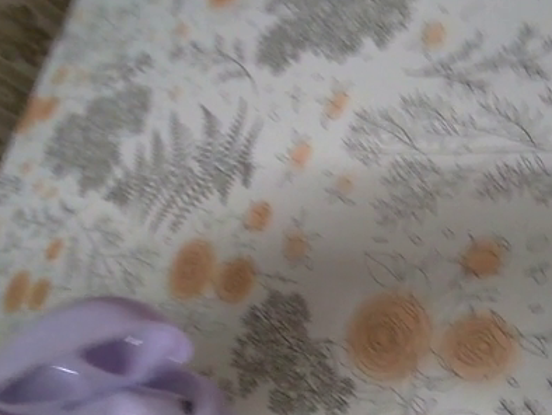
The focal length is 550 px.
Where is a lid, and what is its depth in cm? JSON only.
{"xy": [97, 347], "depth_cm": 11.4}
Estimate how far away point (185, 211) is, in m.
0.363
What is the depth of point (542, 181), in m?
0.229
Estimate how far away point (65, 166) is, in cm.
48.8
